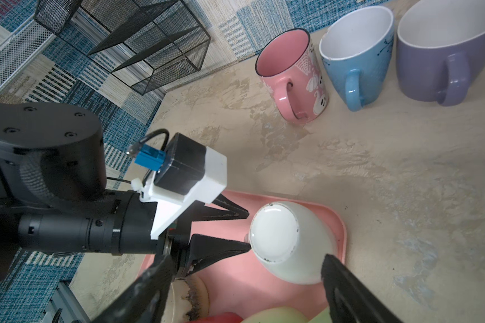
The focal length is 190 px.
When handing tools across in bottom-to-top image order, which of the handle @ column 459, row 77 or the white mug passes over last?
The handle

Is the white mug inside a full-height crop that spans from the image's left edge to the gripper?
No

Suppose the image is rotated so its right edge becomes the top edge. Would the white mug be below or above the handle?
Below

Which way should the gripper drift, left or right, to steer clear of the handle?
Left

